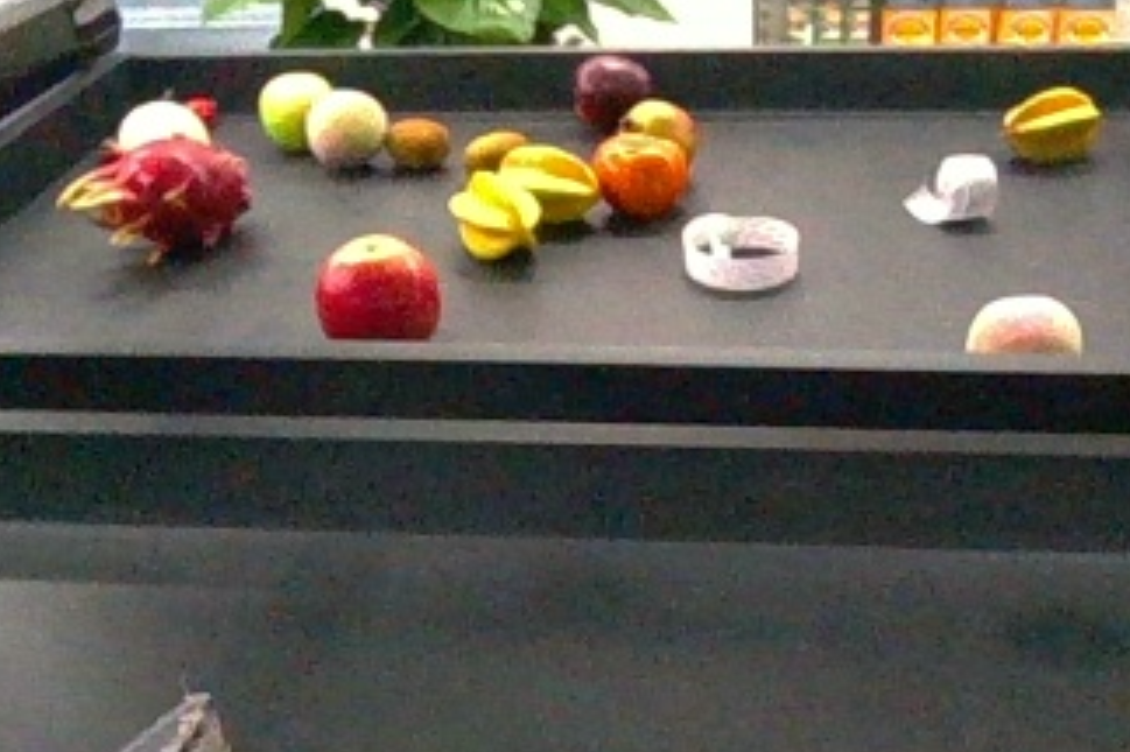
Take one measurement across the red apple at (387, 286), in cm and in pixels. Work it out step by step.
Real size ≈ 9.2 cm
Endpoints: (316, 286), (439, 286)
Apparent size = 439 - 316 = 123 px
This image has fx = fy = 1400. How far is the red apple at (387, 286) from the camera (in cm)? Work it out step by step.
Distance = focal length × real size / apparent size = 1400 × 9.2 / 123 = 104.7 cm
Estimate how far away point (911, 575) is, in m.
0.83
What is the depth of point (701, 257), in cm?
118.9
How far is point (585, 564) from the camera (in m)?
0.84
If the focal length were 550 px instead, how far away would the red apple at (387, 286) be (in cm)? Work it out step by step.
Distance = focal length × real size / apparent size = 550 × 9.2 / 123 = 41.1 cm
